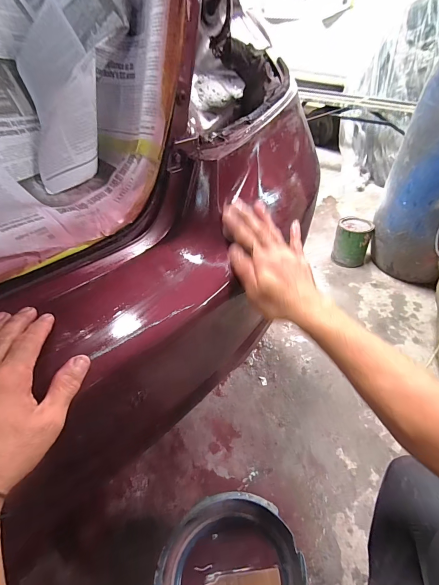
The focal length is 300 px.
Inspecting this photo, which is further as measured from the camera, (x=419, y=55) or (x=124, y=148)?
(x=419, y=55)

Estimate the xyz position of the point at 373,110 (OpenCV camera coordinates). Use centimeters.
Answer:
(91.3, -105.0, 184.4)

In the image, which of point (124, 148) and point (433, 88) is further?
point (433, 88)

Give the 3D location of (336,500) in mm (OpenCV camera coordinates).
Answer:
(308, 546, 710)

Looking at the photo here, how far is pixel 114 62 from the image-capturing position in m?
0.432

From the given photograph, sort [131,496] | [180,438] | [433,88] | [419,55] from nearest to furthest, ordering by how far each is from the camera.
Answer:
1. [131,496]
2. [180,438]
3. [433,88]
4. [419,55]

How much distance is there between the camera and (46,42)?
0.423 m

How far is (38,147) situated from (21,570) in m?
0.844

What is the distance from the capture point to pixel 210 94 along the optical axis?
0.536 metres

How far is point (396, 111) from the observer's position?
175.8 cm

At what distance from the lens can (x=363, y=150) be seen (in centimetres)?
206.4

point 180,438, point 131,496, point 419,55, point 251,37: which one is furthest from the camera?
point 419,55

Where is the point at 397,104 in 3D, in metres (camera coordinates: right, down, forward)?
(1.034, -1.064, 1.810)

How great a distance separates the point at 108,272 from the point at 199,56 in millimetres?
416

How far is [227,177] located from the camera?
0.444 m

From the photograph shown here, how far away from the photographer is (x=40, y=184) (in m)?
0.427

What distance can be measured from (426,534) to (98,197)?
2.217 feet

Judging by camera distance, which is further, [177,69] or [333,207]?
[333,207]

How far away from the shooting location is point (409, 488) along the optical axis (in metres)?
0.439

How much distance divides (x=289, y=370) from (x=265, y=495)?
417 mm

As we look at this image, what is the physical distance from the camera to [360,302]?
1292mm

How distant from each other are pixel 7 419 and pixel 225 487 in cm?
69.9

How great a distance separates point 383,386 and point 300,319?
12.1cm
